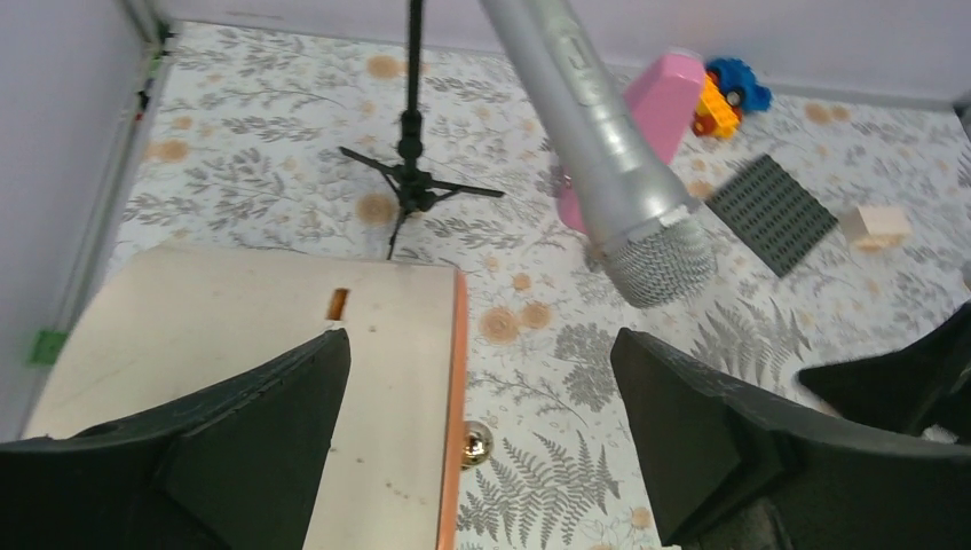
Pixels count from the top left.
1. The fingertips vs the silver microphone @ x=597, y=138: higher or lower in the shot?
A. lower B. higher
A.
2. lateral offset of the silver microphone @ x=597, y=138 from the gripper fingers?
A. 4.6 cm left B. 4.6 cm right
B.
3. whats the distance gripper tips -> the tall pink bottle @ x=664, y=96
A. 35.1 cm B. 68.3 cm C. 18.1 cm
A.
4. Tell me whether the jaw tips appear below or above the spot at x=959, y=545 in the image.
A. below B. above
B.
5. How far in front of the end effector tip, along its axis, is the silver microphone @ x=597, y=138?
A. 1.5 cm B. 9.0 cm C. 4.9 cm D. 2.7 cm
B.
